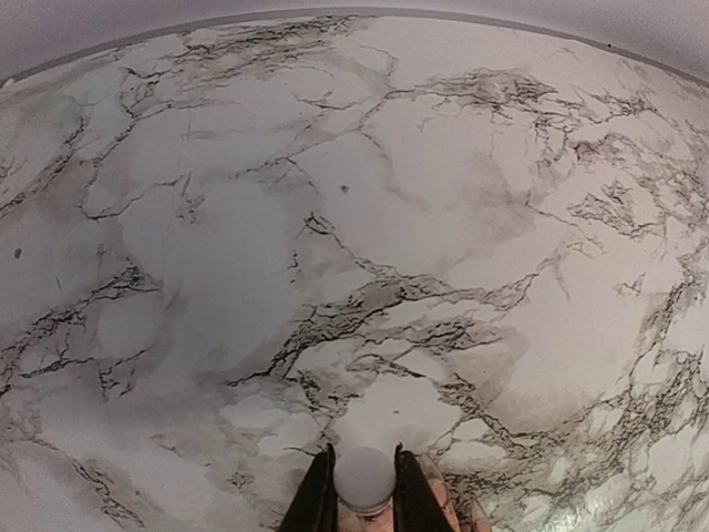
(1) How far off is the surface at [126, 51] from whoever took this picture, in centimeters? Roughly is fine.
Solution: 18 centimeters
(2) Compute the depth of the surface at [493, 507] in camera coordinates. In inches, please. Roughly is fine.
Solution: 6 inches
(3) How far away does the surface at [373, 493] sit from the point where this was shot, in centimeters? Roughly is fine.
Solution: 7 centimeters
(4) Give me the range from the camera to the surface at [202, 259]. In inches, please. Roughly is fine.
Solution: 6 inches
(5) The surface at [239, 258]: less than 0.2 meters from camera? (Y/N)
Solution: Y
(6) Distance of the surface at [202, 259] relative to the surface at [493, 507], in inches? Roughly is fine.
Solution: 7 inches
